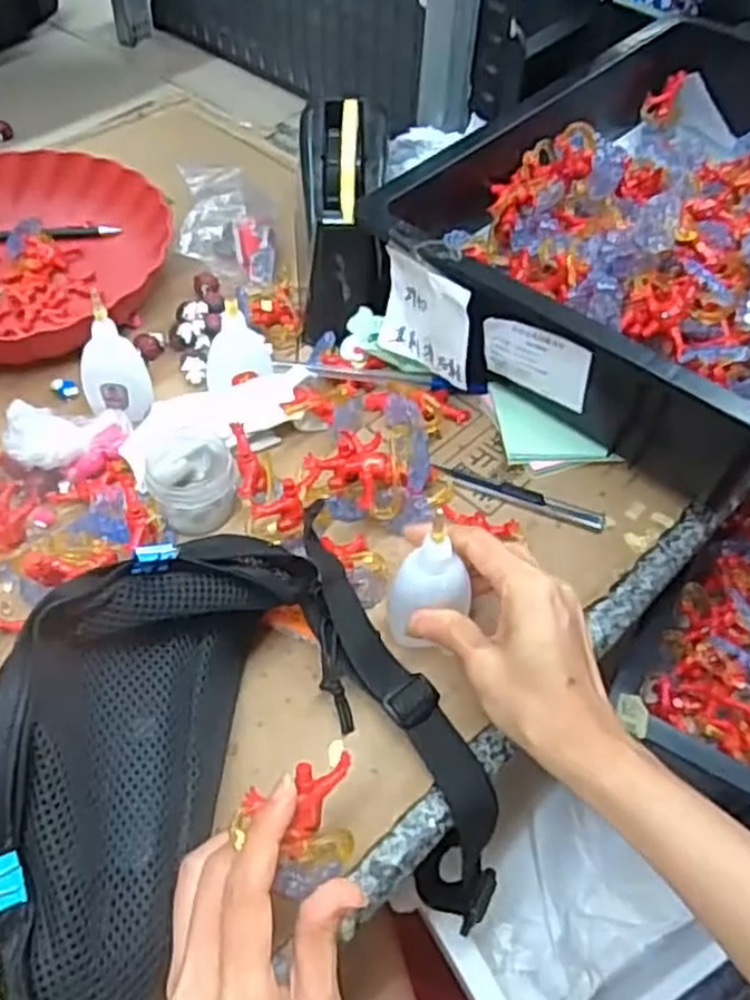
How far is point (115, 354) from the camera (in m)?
0.53
